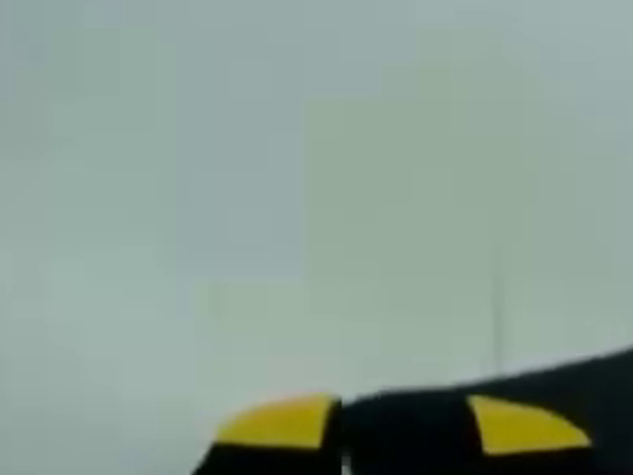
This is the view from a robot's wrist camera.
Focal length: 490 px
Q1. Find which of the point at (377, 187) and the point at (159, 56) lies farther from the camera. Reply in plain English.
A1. Between the point at (159, 56) and the point at (377, 187), the one that lies farther from the camera is the point at (159, 56).

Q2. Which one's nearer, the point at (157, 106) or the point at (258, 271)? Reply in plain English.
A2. Checking the point at (157, 106) against the point at (258, 271), the one with less depth is the point at (258, 271).

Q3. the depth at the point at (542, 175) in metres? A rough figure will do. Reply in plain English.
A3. As far as I can tell, the point at (542, 175) is 0.19 metres from the camera.

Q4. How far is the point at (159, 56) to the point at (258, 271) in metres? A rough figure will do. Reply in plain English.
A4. In the real scene, the point at (159, 56) and the point at (258, 271) are separated by 0.13 metres, point to point.

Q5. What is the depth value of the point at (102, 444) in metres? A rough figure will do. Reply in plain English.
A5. From where the picture was taken, the point at (102, 444) is about 0.11 metres away.

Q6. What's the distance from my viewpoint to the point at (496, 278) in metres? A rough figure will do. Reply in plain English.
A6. The distance between the camera and the point at (496, 278) comes out to 0.15 metres.

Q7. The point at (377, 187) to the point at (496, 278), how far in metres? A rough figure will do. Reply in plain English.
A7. Going straight from the point at (377, 187) to the point at (496, 278) covers 0.05 metres.

